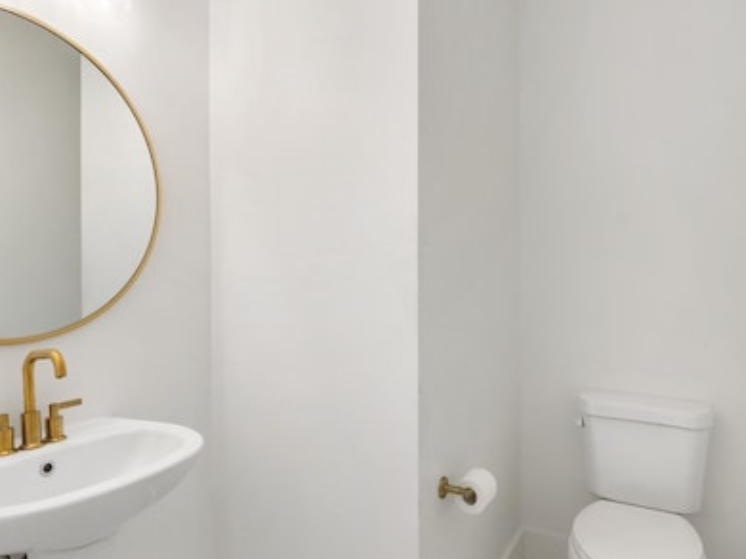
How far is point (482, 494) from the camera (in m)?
1.389
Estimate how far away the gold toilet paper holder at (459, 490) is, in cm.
135.4
